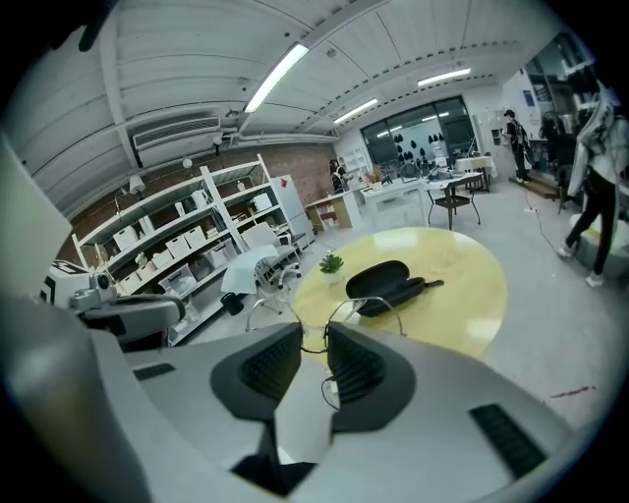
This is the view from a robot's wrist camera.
Pixel (x=420, y=216) is how far from the camera?
Around 2.19 m.
I'd like the distance from the camera to pixel (x=200, y=291).
Around 2.06 m.
what is distance of pixel (x=317, y=305) to the camera
Around 0.40 m.
Which sits further from the lens, pixel (x=282, y=210) or pixel (x=318, y=296)?
Pixel (x=282, y=210).
Please tell me the depth of pixel (x=253, y=224) as seen from the camera.
Around 2.52 m.
Under 1.2 m from the camera, pixel (x=272, y=241)?
No.
Quick check: how far is pixel (x=420, y=216) from pixel (x=200, y=291)?
Around 3.90 m.
